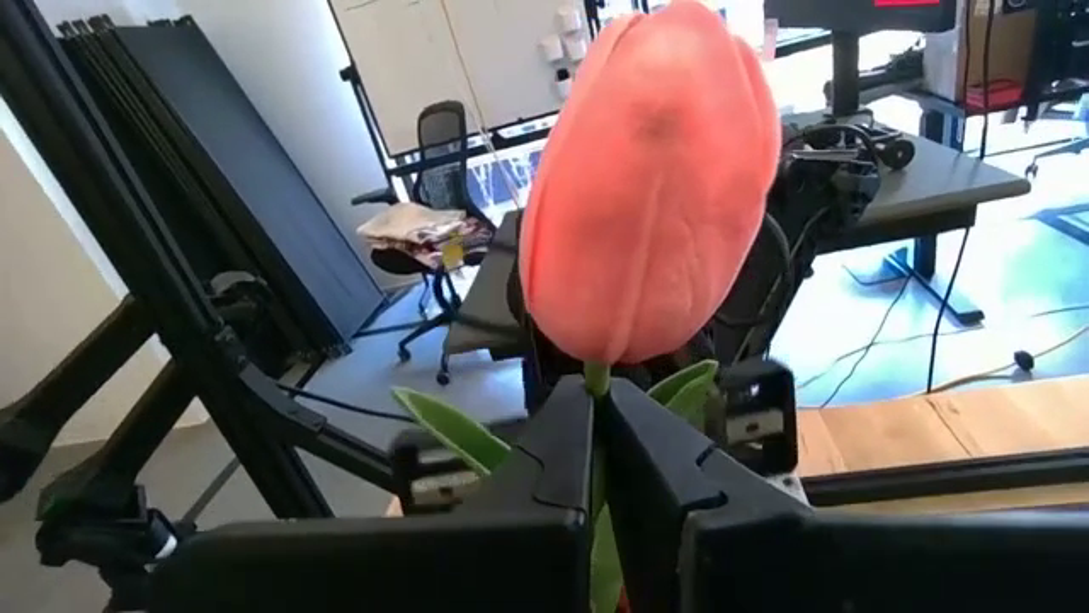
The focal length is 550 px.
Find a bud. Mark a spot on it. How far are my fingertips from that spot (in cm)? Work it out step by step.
Where the fingertips would meet: at (608, 400), depth ≈ 10.9 cm
Bud: at (647, 188), depth ≈ 8.8 cm
Forward = object depth - fingertip depth = 8.8 - 10.9 = -2.1 cm
Right of the fingertips ≈ 0.4 cm
Down from the fingertips ≈ -3.7 cm
Distance = √(forward² + right² + down²) = √((-2.1)² + 0.4² + (-3.7)²) = 4.3 cm
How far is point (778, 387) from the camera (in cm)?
24.3
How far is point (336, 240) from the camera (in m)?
3.226
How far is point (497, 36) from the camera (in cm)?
269.1
